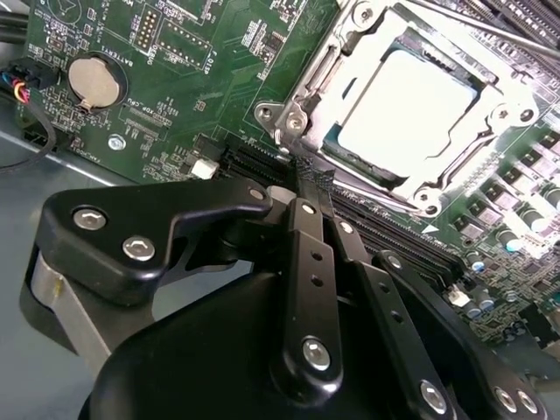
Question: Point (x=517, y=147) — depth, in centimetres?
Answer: roughly 15.2 centimetres

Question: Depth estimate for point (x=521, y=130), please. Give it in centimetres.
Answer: roughly 14.7 centimetres

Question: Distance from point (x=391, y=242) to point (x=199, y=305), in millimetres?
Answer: roughly 132 millimetres

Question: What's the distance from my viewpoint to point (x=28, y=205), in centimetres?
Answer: roughly 14.5 centimetres

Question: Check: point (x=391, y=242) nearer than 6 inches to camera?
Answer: no

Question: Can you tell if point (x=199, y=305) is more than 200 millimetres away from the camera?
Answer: no

